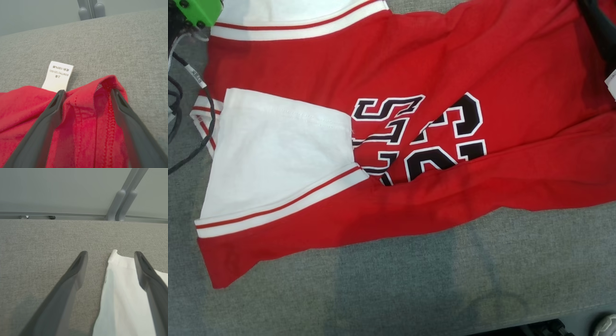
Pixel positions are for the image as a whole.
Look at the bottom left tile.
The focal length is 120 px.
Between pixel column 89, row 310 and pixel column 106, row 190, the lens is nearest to pixel column 89, row 310.
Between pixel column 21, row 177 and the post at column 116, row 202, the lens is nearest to pixel column 21, row 177.
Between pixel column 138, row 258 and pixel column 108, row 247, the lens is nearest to pixel column 138, row 258.
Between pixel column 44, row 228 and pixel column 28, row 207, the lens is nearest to pixel column 44, row 228.
